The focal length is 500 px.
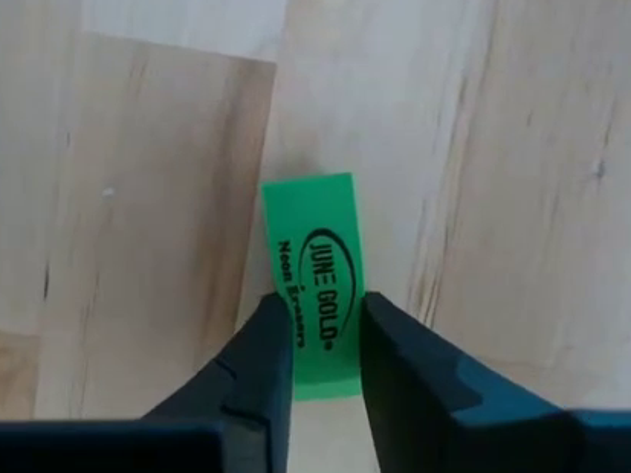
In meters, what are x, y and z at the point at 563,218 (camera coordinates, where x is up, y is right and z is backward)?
(0.003, 0.042, -0.087)

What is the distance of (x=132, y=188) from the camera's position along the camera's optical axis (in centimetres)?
8.2

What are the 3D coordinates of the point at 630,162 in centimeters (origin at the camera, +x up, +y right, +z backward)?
(1.2, 5.2, -8.5)

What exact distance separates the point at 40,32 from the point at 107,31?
0.036ft

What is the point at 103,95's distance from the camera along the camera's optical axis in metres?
0.078

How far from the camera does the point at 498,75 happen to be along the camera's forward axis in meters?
0.081

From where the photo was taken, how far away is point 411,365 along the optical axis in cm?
7.3

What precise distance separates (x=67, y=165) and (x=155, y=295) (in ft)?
0.087

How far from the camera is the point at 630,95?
0.083m

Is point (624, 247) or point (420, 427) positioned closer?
point (420, 427)

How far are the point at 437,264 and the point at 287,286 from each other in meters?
0.026

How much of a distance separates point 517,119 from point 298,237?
40 millimetres

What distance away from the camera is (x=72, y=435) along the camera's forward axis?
0.111 feet

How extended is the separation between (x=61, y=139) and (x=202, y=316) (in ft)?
0.126

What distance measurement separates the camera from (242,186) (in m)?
0.083

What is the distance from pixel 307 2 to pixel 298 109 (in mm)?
16

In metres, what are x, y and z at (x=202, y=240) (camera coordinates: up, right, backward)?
(-0.001, -0.020, -0.084)

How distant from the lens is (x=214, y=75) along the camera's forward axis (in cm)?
7.8

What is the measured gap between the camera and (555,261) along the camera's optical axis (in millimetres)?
88
